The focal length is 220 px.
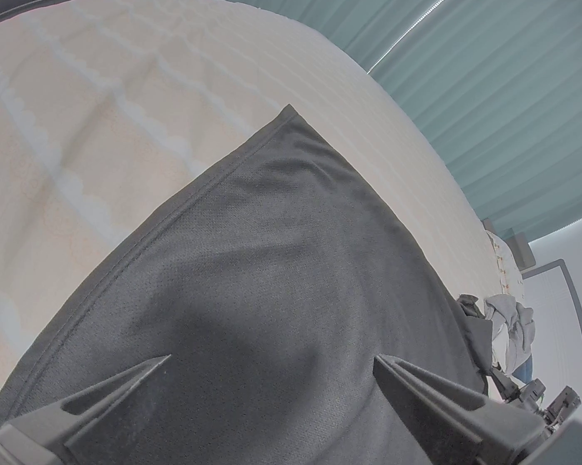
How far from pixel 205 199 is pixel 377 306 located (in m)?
0.174

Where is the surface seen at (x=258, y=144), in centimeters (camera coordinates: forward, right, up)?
(19.4, -2.9, 8.2)

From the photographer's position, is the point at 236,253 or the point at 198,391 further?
the point at 236,253

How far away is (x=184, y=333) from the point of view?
0.097 meters

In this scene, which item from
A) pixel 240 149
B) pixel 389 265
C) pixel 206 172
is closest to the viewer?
pixel 206 172

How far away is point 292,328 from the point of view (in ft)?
0.439

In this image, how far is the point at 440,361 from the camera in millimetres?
223

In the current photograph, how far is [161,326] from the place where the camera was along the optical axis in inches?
3.62

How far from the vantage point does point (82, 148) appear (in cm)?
10.4

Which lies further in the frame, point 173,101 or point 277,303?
point 173,101

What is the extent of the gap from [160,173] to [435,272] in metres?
0.367

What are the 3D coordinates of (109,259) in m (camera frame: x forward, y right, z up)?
(0.092, -0.096, -0.012)

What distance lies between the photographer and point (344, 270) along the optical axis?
18.4 cm

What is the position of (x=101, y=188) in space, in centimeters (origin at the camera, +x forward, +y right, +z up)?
(10.4, -11.5, 3.0)

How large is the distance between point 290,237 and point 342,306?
0.069 metres

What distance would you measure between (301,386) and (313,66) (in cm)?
59.9

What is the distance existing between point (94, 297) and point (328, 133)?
31.1cm

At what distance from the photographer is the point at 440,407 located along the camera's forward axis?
1.77 inches

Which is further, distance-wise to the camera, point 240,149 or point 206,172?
point 240,149

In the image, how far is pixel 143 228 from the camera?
110mm

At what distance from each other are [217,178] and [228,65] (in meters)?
0.208

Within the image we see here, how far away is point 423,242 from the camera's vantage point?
1.083ft

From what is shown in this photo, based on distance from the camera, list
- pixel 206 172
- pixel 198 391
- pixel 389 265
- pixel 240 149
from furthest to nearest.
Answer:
pixel 389 265 > pixel 240 149 > pixel 206 172 > pixel 198 391
